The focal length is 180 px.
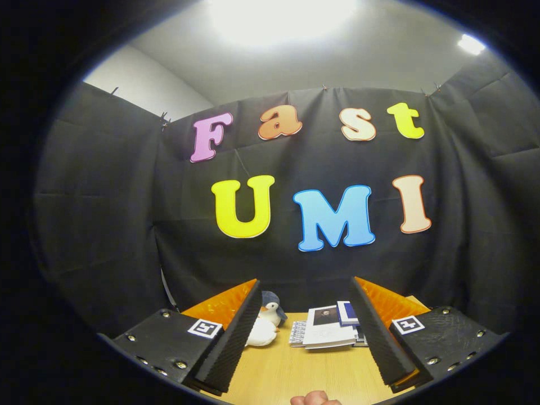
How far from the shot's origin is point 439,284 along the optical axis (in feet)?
1.657

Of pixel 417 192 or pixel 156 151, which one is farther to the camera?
pixel 156 151

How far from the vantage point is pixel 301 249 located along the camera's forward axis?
0.732 metres

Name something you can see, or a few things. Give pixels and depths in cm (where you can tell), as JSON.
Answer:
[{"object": "small plush penguin", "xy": [266, 324], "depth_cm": 50.7}, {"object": "orange panel", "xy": [219, 306]}, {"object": "wooden counter", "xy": [298, 373]}, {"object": "bright ceiling light", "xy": [282, 17]}, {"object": "square black-and-white marker", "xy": [204, 329]}]

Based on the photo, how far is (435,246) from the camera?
0.560 meters

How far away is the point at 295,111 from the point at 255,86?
128.9 cm

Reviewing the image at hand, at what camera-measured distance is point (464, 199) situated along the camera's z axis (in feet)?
1.596

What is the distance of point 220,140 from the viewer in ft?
3.025

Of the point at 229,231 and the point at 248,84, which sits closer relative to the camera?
the point at 229,231

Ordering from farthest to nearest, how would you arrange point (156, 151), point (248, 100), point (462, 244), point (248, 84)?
point (248, 84) → point (156, 151) → point (248, 100) → point (462, 244)

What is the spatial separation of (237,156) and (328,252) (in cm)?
66.1

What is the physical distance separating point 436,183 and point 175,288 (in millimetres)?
1592

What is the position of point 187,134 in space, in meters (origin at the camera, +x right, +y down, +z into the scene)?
(-0.535, -0.480, 1.007)

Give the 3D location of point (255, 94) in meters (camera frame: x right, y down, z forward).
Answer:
(-0.234, -1.417, 1.780)

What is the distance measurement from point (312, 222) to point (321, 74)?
173.4cm

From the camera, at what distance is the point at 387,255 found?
0.627 meters

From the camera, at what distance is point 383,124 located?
69.4 cm

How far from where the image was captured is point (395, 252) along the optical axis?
61.9cm
